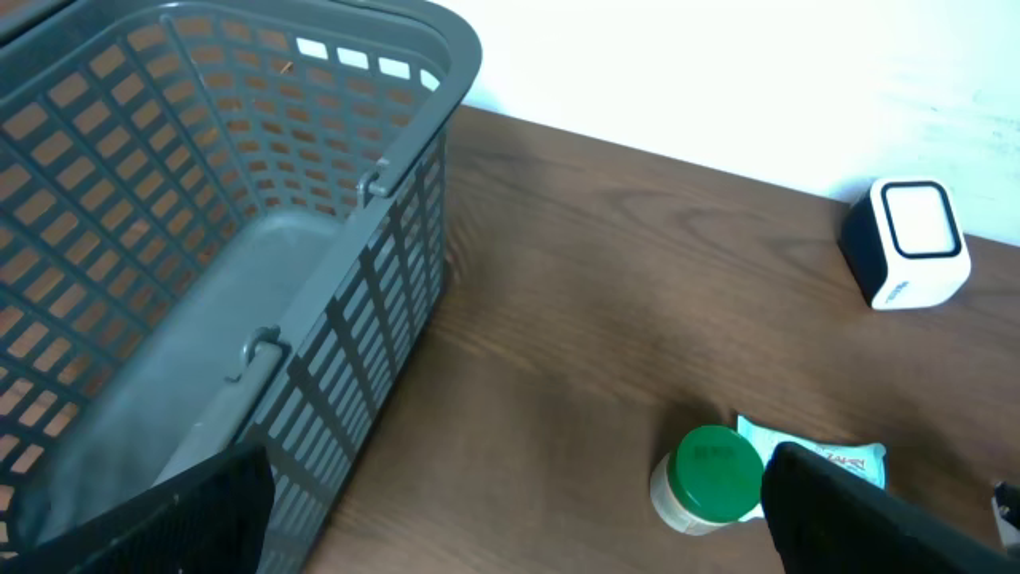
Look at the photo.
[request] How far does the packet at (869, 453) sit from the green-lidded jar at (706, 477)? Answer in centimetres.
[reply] about 17.2 centimetres
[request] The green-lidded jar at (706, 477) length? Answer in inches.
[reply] about 3.6 inches
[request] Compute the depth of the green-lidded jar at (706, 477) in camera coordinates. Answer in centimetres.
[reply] about 37.3 centimetres
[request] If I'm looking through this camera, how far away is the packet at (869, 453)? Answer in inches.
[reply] about 17.1 inches
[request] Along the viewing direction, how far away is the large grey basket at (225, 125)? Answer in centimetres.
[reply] about 46.2 centimetres
